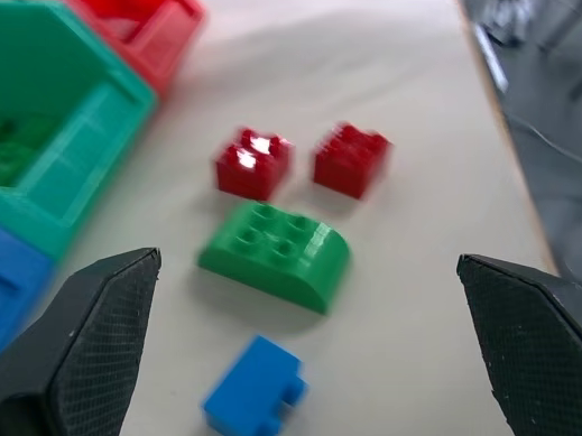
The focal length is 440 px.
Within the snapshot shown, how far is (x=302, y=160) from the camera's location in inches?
9.88

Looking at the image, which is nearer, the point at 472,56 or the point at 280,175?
the point at 280,175

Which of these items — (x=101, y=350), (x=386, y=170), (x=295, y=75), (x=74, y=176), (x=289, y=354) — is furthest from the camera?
(x=295, y=75)

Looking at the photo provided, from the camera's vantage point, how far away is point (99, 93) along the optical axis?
0.22m

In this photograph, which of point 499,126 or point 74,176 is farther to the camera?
point 499,126

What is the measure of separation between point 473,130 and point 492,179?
4.6 cm

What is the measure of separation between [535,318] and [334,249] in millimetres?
115

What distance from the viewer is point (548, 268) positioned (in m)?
0.19

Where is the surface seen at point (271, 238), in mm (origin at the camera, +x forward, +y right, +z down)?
(189, -8, 9)

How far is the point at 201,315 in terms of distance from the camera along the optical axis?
178mm

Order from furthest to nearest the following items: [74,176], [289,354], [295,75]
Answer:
[295,75] > [74,176] > [289,354]

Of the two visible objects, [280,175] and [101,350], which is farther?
[280,175]

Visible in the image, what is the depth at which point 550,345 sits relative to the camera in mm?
71

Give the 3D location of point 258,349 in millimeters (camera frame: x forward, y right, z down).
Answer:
(152, -11, 46)

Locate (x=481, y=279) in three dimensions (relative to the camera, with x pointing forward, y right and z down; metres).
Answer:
(0.095, 0.041, 0.013)

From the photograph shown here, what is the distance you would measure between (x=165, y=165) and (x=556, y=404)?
0.22 metres

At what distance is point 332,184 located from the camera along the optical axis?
0.758 feet

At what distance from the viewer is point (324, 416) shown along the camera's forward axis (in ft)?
0.48

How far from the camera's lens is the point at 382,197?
0.23 m

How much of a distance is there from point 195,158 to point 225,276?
0.09m

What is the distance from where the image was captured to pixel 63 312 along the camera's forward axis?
0.219 ft

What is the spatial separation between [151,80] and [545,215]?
22.1 cm

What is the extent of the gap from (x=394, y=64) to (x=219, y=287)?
0.23 metres
